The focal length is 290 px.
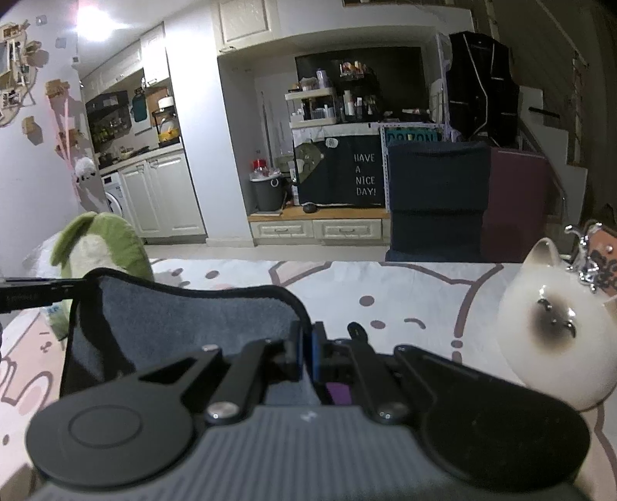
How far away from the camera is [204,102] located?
5.615 ft

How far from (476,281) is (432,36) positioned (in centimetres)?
179.4

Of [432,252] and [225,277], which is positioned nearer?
[225,277]

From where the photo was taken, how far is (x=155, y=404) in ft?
0.17

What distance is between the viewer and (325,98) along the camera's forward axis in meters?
1.69

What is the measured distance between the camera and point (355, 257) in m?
1.90

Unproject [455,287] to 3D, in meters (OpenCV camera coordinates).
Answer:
(0.199, 0.035, 0.351)

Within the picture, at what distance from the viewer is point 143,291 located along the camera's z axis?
0.20m

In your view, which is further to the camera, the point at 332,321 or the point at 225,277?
the point at 225,277

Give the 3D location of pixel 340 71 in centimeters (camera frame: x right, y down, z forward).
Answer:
(21.6, -127.9, 161.9)

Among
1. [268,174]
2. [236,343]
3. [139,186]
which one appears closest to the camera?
[236,343]

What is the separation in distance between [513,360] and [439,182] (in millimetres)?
797

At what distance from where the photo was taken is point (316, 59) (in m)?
1.76

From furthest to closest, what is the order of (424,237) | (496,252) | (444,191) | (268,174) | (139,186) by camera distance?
(139,186)
(268,174)
(496,252)
(424,237)
(444,191)

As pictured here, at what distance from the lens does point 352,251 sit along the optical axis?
1.97m

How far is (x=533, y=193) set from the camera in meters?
1.27

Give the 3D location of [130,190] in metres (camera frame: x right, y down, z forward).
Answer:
(-1.694, -0.683, 2.300)

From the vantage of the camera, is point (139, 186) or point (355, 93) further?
point (139, 186)

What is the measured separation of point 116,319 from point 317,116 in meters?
1.87

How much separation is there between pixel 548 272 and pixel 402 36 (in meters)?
1.93

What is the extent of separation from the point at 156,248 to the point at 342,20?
2480mm

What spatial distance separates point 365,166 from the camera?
1799 millimetres

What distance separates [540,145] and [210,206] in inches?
96.70
